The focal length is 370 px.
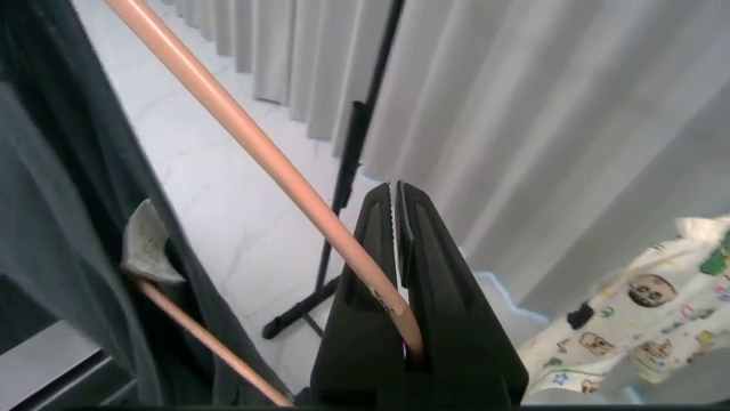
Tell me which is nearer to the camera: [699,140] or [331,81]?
[699,140]

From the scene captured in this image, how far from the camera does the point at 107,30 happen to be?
83.15 inches

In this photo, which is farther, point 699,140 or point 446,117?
point 446,117

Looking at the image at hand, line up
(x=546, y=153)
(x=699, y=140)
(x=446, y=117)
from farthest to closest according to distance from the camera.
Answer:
(x=446, y=117) → (x=546, y=153) → (x=699, y=140)

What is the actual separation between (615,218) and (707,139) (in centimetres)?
28.3

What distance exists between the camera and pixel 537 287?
128.7 centimetres

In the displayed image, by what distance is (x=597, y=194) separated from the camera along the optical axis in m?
1.029

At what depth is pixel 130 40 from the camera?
2.082 metres

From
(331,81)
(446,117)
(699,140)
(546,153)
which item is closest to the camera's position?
(699,140)

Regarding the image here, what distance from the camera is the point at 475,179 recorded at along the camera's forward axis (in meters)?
1.332

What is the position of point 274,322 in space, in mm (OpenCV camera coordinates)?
(-277, 362, 1139)

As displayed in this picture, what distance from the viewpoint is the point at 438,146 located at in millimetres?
1415

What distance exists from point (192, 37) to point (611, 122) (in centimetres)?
229.7

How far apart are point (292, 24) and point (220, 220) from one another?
0.928m

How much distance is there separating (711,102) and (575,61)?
303mm

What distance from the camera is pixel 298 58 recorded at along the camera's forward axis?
5.522 ft

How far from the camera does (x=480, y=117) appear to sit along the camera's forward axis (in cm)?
123.1

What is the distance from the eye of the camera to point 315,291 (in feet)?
3.976

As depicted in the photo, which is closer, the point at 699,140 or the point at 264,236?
the point at 699,140

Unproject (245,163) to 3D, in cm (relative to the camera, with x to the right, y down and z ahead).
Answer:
(-52.0, -18.9, 162.0)

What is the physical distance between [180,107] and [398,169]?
1125mm

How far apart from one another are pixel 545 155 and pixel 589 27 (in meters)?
0.347

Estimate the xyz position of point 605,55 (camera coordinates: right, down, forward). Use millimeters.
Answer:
(598, -373, 891)
